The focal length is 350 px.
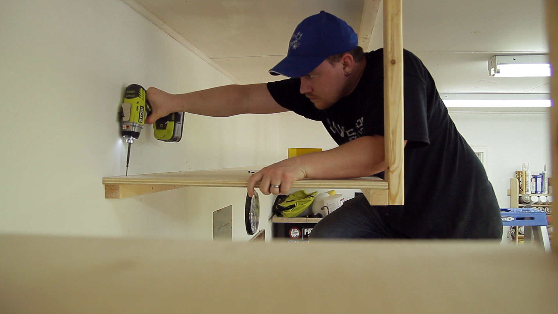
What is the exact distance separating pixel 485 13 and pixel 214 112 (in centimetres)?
122

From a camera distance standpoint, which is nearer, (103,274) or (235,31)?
(103,274)

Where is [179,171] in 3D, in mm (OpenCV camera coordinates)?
(-474, 71, 1647)

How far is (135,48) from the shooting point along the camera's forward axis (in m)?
1.29

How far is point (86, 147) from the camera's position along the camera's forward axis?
3.41 ft

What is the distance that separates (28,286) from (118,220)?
106 centimetres

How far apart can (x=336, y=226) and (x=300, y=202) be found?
3.09 m

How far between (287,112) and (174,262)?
4104 mm

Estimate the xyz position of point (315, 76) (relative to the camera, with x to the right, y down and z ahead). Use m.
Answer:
(0.12, -0.26, 1.12)

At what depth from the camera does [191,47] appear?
5.71 ft

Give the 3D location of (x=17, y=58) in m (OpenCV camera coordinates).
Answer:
(-0.60, -0.23, 0.79)

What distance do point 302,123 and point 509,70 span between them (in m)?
2.85

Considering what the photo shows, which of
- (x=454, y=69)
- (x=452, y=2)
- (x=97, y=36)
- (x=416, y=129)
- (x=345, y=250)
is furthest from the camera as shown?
(x=454, y=69)

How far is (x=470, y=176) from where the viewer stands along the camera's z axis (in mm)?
1114

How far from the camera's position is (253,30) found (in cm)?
154

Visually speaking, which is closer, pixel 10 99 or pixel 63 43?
pixel 10 99

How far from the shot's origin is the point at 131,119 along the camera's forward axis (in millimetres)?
1182

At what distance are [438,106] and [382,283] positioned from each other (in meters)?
1.00

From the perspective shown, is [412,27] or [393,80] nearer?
[393,80]

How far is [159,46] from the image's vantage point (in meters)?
1.46

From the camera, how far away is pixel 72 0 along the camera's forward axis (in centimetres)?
98

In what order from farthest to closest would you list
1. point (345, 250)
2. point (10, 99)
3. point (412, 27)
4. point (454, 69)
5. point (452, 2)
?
point (454, 69) > point (412, 27) > point (452, 2) > point (10, 99) > point (345, 250)

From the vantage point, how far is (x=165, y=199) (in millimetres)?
1533
